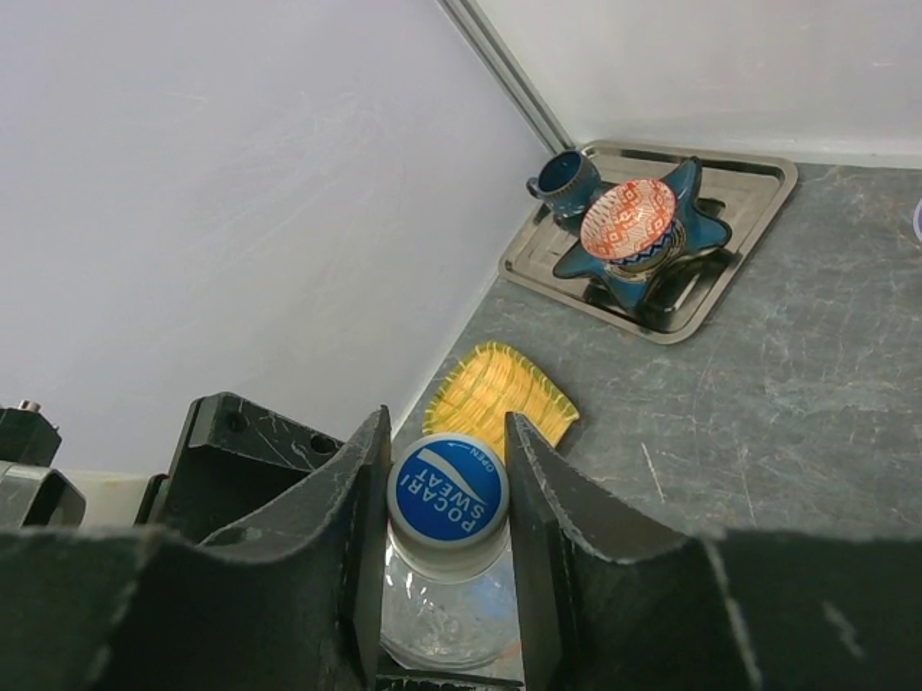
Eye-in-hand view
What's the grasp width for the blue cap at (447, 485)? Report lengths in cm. 2.0 centimeters
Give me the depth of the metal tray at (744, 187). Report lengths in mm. 660 millimeters
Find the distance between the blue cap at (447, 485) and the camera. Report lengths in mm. 116 millimeters
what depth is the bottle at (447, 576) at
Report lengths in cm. 11.9 centimeters
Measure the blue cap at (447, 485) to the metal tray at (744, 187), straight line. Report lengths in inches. 26.6 inches
